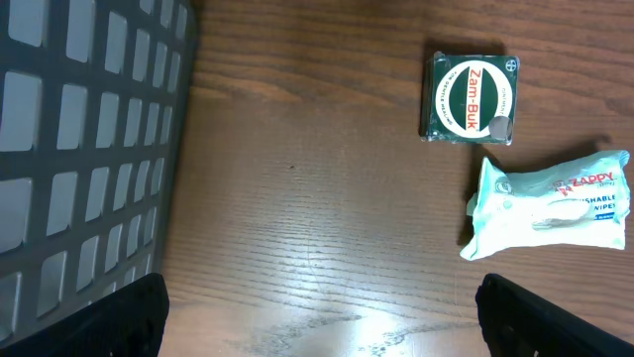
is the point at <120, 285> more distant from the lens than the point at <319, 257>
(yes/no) no
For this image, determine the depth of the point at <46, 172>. Around 12.8 centimeters.
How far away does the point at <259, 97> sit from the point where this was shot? The camera is 26.6 centimeters from the point at <259, 97>.
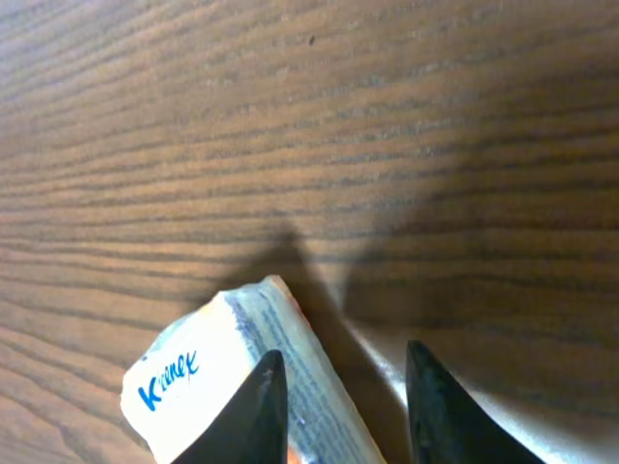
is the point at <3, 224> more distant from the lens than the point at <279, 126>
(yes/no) yes
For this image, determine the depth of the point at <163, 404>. Around 11.0 centimeters.
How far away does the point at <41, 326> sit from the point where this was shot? The camera is 19.2 centimeters from the point at <41, 326>.
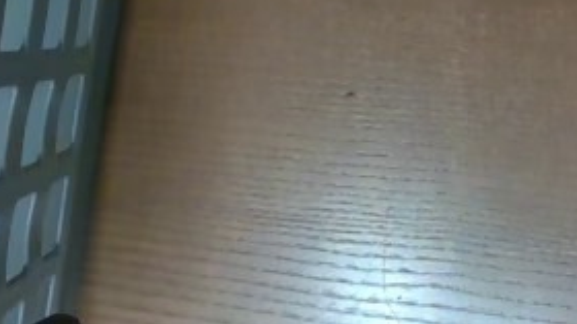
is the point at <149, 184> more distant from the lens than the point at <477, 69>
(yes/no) yes
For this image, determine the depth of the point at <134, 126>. Around 29.3 centimeters.
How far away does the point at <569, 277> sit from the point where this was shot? The camera is 26.0 centimeters from the point at <569, 277>.
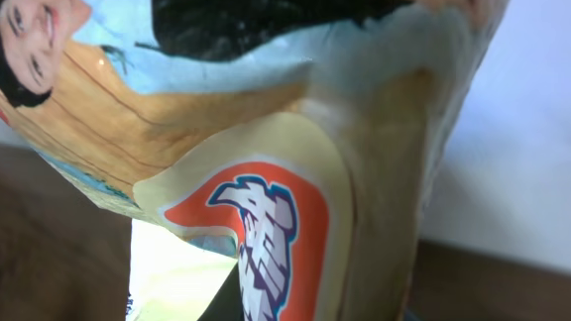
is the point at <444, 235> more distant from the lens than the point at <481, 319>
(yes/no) yes
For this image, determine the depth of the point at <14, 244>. Around 44.1 centimeters.
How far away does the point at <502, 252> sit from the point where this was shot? The camera is 34.3 centimeters from the point at <502, 252>.
